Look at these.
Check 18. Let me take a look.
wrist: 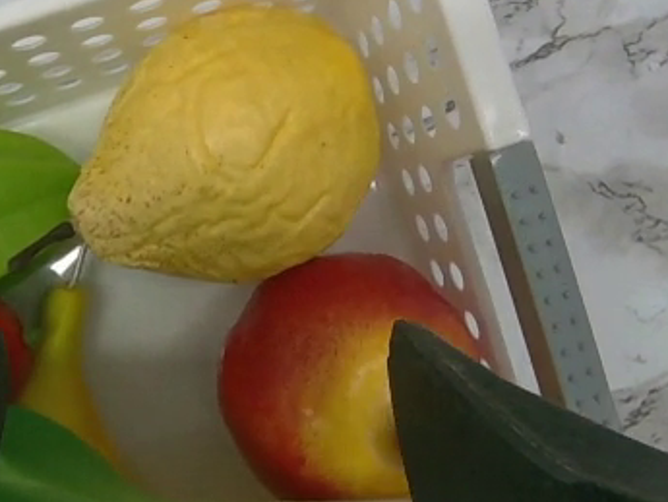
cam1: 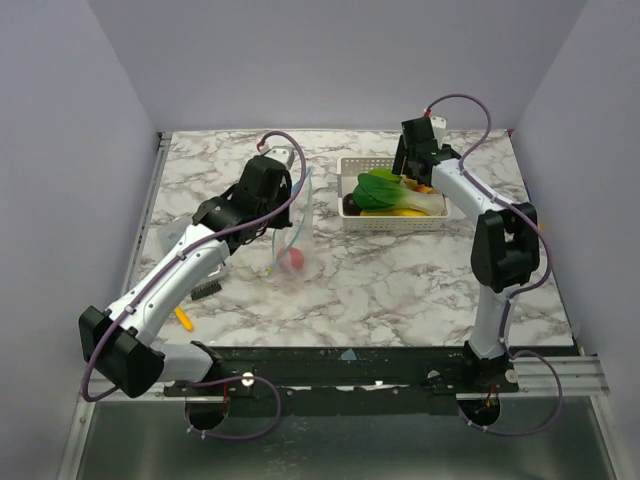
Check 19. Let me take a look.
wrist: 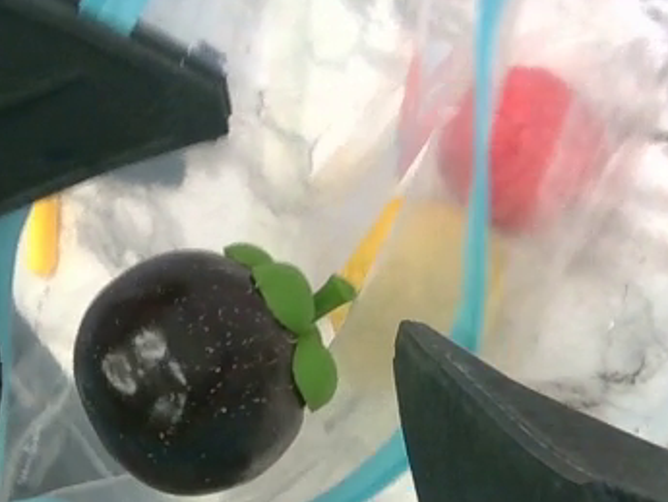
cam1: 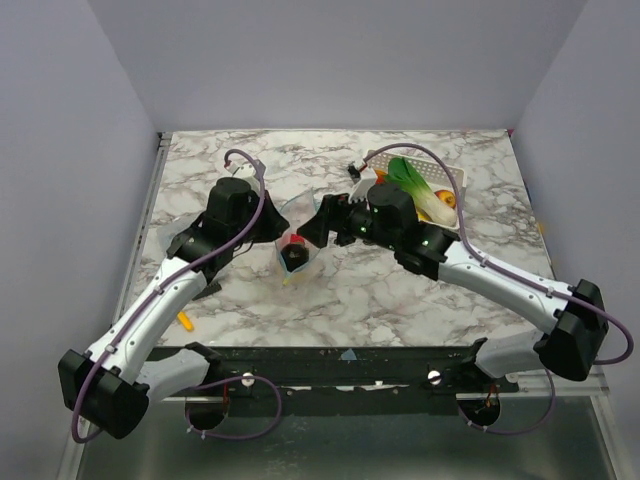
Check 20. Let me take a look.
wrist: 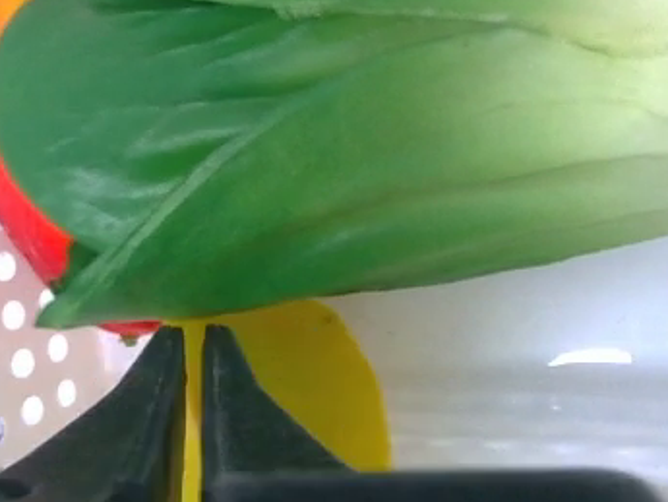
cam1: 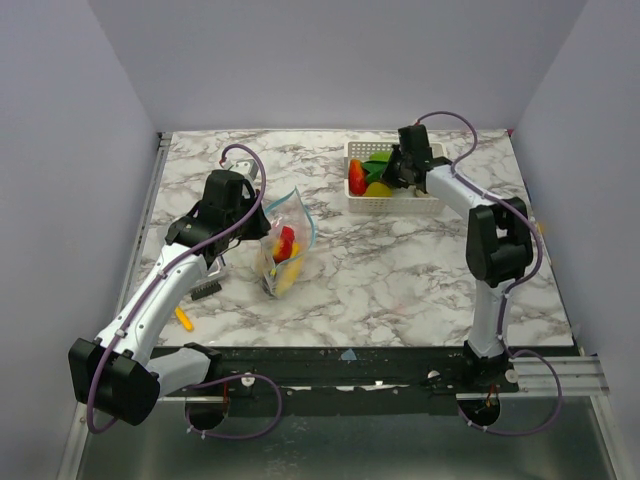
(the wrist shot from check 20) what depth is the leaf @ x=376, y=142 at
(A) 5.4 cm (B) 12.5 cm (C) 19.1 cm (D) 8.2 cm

(B) 12.5 cm

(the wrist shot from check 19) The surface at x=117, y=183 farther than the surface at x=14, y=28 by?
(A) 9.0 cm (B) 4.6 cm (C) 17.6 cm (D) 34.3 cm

(D) 34.3 cm

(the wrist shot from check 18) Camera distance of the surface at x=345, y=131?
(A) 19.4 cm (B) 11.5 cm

(A) 19.4 cm

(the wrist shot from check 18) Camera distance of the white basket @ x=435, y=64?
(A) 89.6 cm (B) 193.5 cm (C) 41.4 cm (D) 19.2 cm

(D) 19.2 cm

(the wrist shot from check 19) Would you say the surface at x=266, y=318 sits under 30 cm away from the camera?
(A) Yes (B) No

(A) Yes

